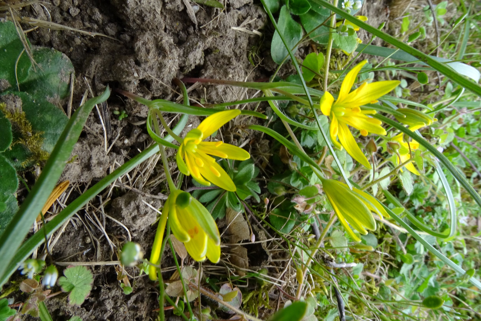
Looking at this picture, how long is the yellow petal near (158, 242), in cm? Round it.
2 cm
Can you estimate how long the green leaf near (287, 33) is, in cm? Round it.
2 cm
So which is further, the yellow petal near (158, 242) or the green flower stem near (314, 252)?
the green flower stem
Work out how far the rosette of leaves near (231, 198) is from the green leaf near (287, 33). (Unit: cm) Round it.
6 cm
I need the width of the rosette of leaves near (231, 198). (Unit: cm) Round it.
2 cm
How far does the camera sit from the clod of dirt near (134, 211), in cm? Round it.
10 cm
